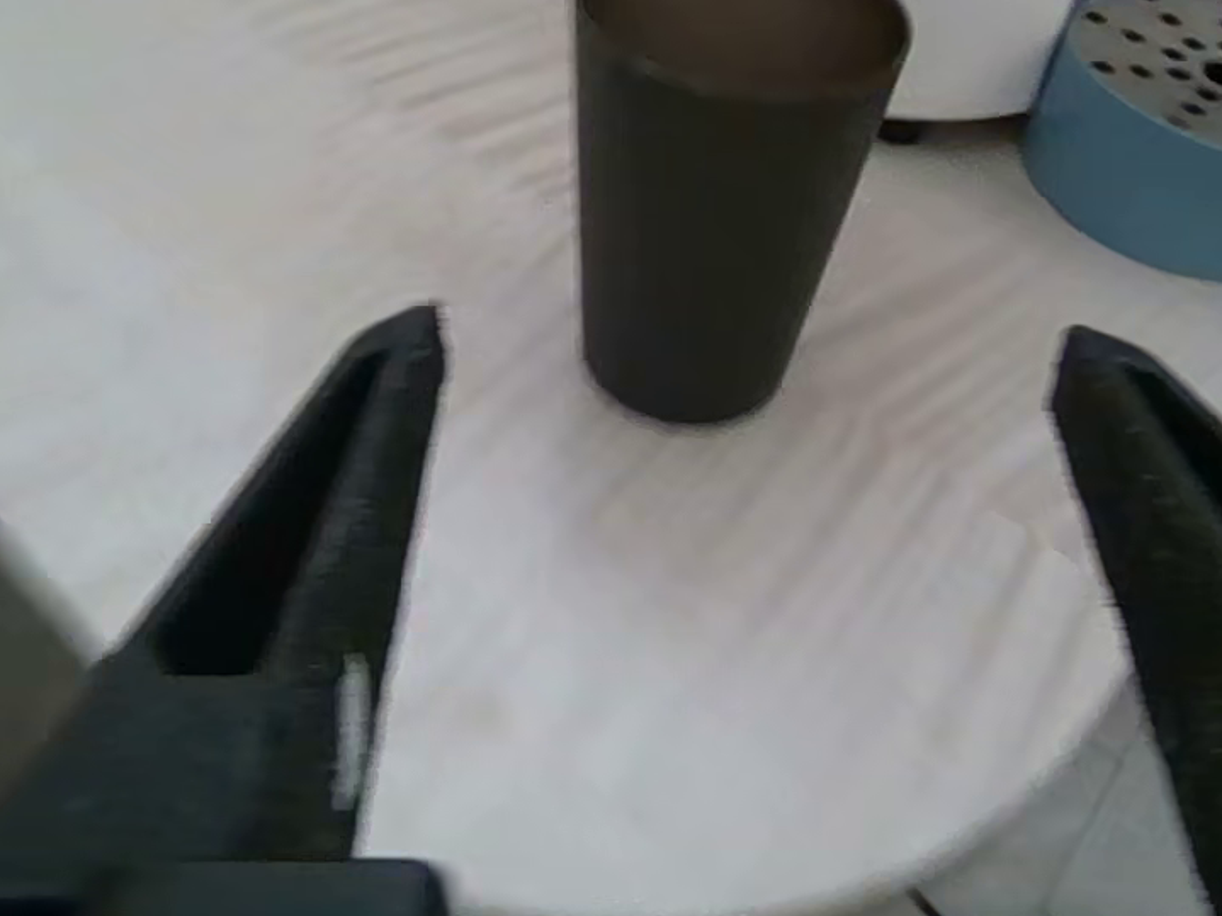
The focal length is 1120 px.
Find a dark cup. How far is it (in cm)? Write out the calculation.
Location: (740, 28)
Endpoints: (579, 177), (858, 170)
Size in pixels = sqrt((858 - 579)^2 + (177 - 170)^2) = 279 px
Real size ≈ 6.9 cm
Depth = focal length * real size / size in pixels = 1120 * 6.9 / 279 = 27.7 cm
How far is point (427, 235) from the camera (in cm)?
39.1
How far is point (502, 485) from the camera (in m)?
0.316
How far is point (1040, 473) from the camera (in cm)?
33.7
